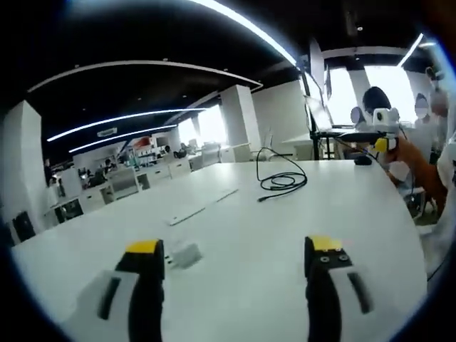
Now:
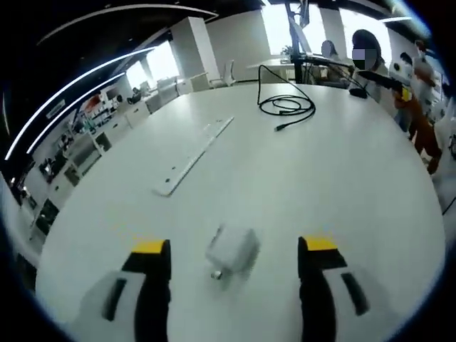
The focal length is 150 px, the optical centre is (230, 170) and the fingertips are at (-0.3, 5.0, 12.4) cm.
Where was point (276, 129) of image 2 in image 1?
[258, 200]
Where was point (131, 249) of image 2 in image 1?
[125, 249]
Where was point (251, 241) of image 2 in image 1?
[193, 250]
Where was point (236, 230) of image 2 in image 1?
[188, 241]
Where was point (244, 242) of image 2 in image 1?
[186, 248]
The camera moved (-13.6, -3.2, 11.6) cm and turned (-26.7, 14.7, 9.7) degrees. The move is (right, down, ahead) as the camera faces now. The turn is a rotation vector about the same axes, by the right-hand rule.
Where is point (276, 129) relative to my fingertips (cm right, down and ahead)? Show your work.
Same point in image 1: (258, 200)
Lens distortion: small
Corrected for the turn = (258, 200) rotated by (26.7, -14.7, -9.7) degrees = (217, 127)
Shift in x = 217 - 276 = -59 px
Pixels from centre = 217 - 230 = -13 px
Depth = (focal length * move right - pixels from centre * move ahead) / shift = (150 * (-13.6) - (-13) * 11.6) / (-59) = (-2040 - (-150.8)) / (-59) = -1889.2 / (-59) = 32.0 cm
Right of the camera ~ 10.2 cm
Down from the camera ~ -9.3 cm
Offset = (right, down, depth) - fingertips = (10.2, -9.3, 32.0) - (-0.3, 5.0, 12.4) = (10.5, -14.3, 19.6) cm
Between the fingers? no
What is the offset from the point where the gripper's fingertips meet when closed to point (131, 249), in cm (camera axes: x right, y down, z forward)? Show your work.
Same point in image 1: (125, 249)
Lens distortion: too large to triangulate
Estimated depth ~ 17.6 cm
Right of the camera ~ -15.9 cm
Down from the camera ~ 12.6 cm
Offset = (right, down, depth) - fingertips = (-15.9, 12.6, 17.6) - (-0.3, 5.0, 12.4) = (-15.6, 7.6, 5.2) cm
Between the fingers? no
